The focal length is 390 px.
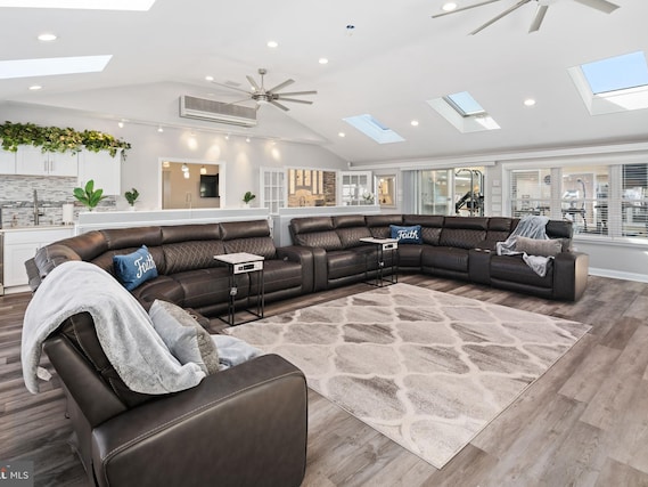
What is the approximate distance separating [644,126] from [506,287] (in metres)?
3.10

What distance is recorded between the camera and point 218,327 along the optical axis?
394cm

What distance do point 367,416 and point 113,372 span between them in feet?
5.10

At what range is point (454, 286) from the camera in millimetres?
5639

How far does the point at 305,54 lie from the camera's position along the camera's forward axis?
5080 mm

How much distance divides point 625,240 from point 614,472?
5620 millimetres

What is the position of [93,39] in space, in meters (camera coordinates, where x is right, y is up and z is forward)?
(-2.04, 1.81, 3.42)

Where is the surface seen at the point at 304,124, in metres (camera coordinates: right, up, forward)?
(-0.44, 2.67, 8.76)

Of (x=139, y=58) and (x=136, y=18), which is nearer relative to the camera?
(x=136, y=18)

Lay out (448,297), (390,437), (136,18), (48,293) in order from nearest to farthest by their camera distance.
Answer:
(48,293) → (390,437) → (136,18) → (448,297)

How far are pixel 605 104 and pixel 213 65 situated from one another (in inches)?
222

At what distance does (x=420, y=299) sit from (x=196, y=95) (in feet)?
17.6

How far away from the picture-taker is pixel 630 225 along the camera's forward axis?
247 inches

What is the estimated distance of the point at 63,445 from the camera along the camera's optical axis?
2044 mm

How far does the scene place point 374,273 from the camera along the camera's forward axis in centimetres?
601

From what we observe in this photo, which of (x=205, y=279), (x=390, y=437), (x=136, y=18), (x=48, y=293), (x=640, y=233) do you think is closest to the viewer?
(x=48, y=293)

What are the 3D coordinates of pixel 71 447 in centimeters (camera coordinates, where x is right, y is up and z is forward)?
(-133, -107, 202)

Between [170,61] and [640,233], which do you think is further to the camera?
[640,233]

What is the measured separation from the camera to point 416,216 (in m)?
7.25

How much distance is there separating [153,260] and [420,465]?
10.8 feet

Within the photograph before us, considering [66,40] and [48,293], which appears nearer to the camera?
[48,293]

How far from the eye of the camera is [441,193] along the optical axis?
9.76 metres

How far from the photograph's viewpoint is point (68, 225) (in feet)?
18.7
